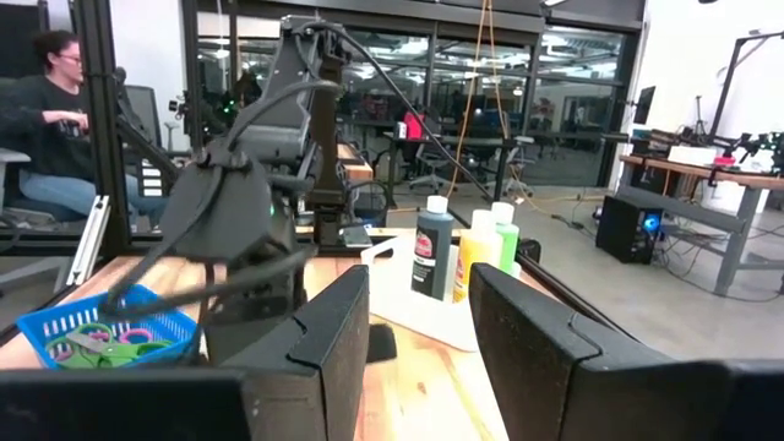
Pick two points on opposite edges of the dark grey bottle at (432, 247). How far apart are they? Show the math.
Real size ≈ 4.5 cm
Opposite edges: (416, 245), (448, 249)
Size in pixels = √((448 − 416)² + (249 − 245)²) = 32 px
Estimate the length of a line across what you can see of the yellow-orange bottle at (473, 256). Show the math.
Real size ≈ 4.8 cm
Opposite edges: (458, 254), (499, 260)
Size in pixels = √((499 − 458)² + (260 − 254)²) = 41 px
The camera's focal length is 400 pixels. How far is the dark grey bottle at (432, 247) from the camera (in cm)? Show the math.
Distance = focal length × real size ÷ size in pixels = 400 × 4.5 ÷ 32 = 56.2 cm
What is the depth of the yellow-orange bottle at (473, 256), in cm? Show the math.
Distance = focal length × real size ÷ size in pixels = 400 × 4.8 ÷ 41 = 46.8 cm
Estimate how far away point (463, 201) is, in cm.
468.7
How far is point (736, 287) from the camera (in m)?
3.08
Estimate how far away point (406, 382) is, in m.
0.42
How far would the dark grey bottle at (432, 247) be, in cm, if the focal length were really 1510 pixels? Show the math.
Distance = focal length × real size ÷ size in pixels = 1510 × 4.5 ÷ 32 = 212.3 cm
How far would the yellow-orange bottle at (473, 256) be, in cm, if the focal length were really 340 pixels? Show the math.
Distance = focal length × real size ÷ size in pixels = 340 × 4.8 ÷ 41 = 39.8 cm
